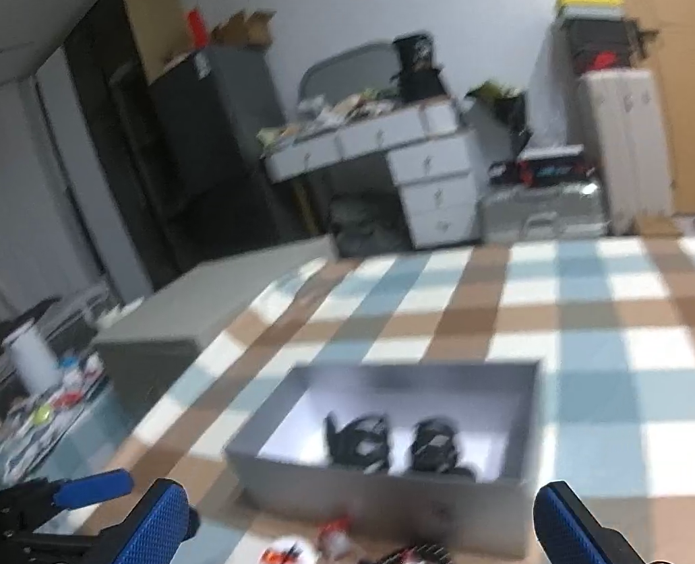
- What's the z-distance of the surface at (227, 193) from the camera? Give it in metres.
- 2.149 metres.
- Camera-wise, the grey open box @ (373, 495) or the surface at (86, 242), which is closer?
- The grey open box @ (373, 495).
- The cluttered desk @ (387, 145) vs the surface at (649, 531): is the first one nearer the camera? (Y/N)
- N.
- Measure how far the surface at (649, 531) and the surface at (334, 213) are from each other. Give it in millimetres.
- 2071 millimetres.
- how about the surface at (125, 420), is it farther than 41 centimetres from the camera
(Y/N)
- Y.
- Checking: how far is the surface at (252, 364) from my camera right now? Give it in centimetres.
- 48.9 centimetres.
